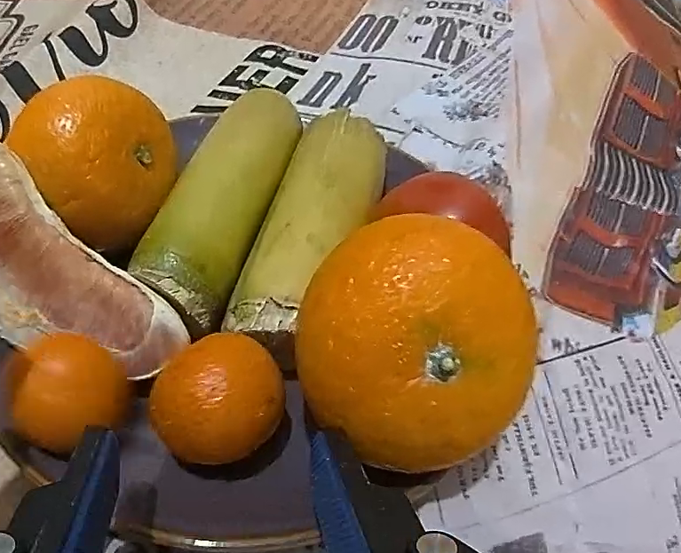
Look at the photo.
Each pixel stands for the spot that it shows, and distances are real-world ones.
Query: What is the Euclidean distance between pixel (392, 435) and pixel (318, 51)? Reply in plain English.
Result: As the crow flies, pixel (392, 435) to pixel (318, 51) is 27.7cm.
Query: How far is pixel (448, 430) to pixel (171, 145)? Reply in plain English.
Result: The direct distance between pixel (448, 430) and pixel (171, 145) works out to 13.7cm.
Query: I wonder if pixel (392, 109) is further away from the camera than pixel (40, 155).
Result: Yes.
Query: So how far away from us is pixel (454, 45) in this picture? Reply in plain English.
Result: The distance from the camera to pixel (454, 45) is 33.0cm.
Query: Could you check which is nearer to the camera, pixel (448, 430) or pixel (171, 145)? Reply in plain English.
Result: For pixel (448, 430) versus pixel (171, 145), closer to the camera is pixel (448, 430).
